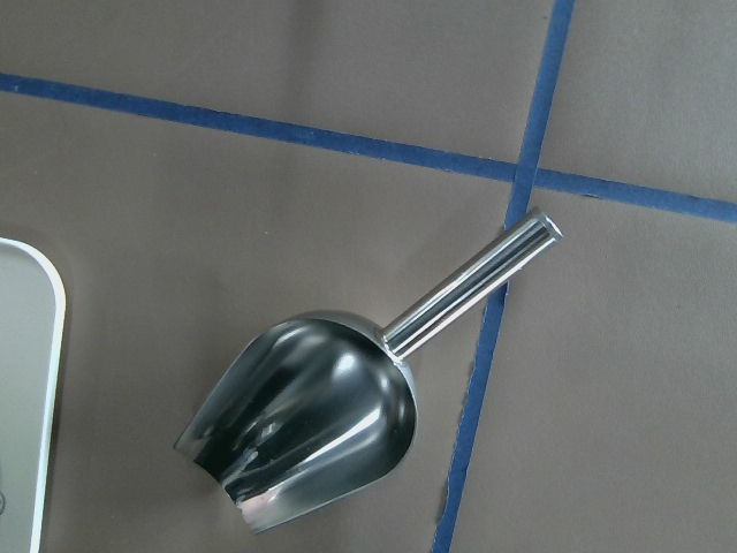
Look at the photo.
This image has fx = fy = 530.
[request] From where this photo was taken, how far away is point (x=191, y=270) in centimetres? Digits only.
[reply] 30.6
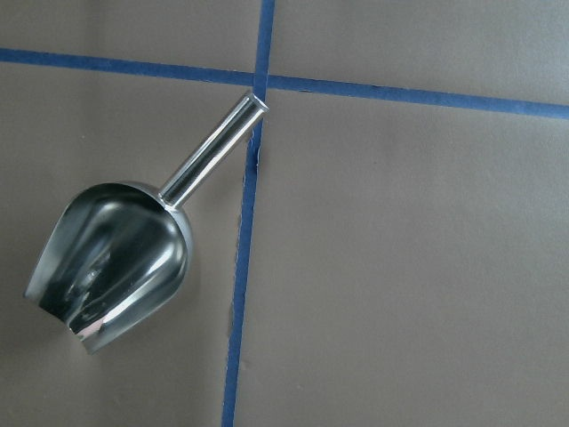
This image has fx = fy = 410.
[request] From where this photo was taken, how far away is point (x=388, y=274) in centimetres? Digits only.
[reply] 33.0
